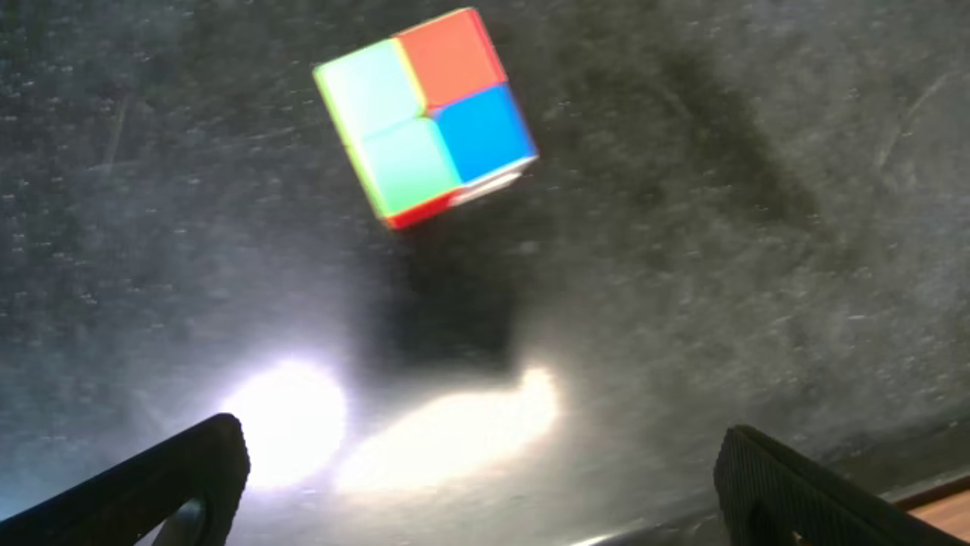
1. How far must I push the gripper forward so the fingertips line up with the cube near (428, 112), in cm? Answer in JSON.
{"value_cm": 8.5}
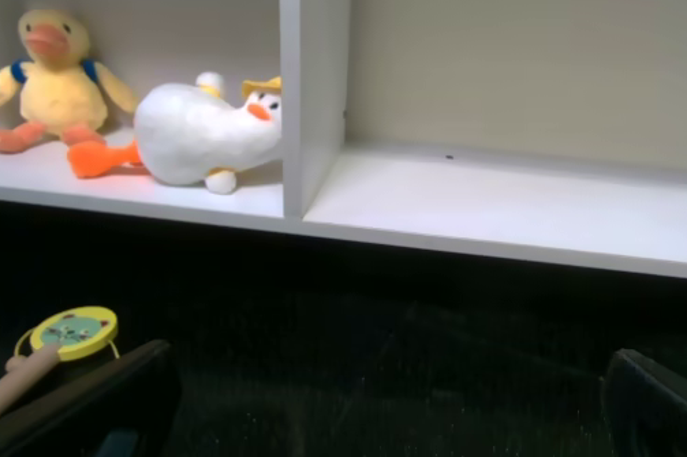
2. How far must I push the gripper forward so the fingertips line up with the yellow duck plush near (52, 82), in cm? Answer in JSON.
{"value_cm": 29.3}
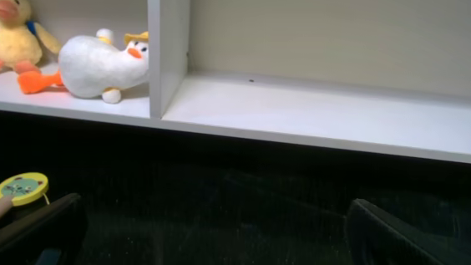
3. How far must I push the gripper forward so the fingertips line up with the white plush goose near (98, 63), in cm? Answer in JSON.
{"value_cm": 21.4}
